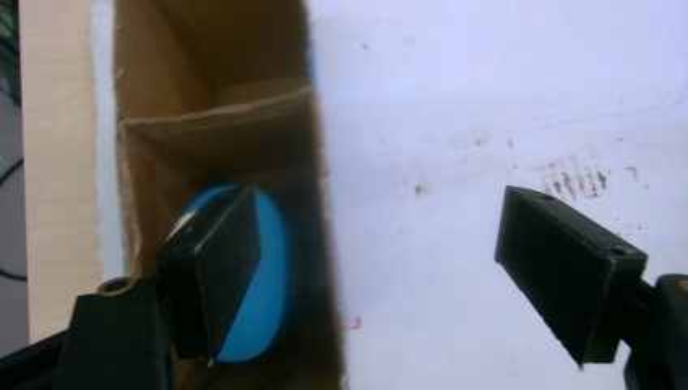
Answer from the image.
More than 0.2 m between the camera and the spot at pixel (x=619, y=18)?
yes
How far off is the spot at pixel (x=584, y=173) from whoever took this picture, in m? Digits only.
0.340
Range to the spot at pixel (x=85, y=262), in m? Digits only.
0.343
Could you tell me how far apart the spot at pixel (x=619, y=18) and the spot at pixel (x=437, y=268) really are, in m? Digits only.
0.325
